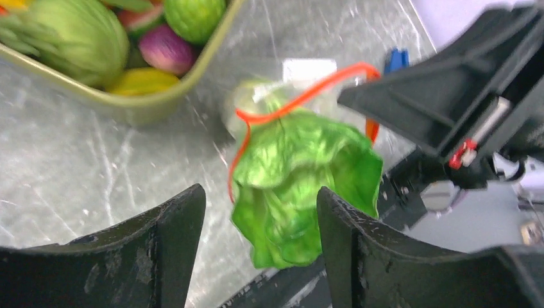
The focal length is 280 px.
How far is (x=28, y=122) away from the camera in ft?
1.13

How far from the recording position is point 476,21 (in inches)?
7.67

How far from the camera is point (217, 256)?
408 mm

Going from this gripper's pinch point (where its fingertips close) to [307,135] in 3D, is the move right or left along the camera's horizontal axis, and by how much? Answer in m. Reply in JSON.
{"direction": "right", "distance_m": 0.033}

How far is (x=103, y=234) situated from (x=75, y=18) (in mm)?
287

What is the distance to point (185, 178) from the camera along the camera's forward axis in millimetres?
407

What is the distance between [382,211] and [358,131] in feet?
1.22

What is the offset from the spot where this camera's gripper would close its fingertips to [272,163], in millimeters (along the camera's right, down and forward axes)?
(7, -11, 55)

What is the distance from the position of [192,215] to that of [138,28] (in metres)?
0.33

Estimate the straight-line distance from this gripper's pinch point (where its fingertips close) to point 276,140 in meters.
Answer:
0.07

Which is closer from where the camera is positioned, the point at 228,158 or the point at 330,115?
the point at 330,115

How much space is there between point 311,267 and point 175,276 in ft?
1.33

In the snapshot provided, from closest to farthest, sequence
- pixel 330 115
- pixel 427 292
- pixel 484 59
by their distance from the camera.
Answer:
pixel 427 292
pixel 484 59
pixel 330 115

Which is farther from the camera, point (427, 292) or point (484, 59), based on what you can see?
point (484, 59)

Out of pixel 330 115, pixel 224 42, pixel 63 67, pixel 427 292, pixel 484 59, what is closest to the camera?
pixel 427 292

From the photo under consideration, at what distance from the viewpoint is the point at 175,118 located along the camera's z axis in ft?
1.36

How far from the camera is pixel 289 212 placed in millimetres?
213

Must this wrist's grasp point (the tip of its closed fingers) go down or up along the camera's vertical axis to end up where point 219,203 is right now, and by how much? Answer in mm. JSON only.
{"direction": "down", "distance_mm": 55}

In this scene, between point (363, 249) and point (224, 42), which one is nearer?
point (363, 249)

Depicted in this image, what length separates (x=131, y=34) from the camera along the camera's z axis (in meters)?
0.35

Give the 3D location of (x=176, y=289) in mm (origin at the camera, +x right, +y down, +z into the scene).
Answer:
(-34, 47, 98)

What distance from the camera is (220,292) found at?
0.40 metres

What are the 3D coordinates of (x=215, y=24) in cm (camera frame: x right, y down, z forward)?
(-6.5, -15.2, 32.0)

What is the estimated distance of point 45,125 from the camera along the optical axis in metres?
0.35

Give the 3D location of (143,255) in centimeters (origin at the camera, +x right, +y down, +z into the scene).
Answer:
(-3.3, 2.6, 7.2)

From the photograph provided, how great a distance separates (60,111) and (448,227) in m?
0.74

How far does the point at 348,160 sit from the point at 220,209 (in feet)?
0.82
